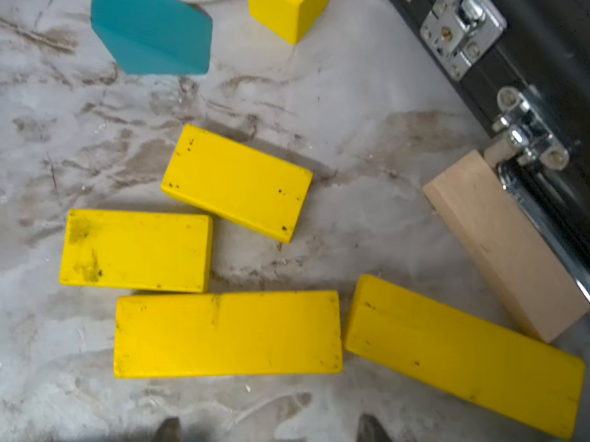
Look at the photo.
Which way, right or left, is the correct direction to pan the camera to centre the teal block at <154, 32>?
left
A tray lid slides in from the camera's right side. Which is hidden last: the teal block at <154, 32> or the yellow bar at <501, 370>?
the teal block
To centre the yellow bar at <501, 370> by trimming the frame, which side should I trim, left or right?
left
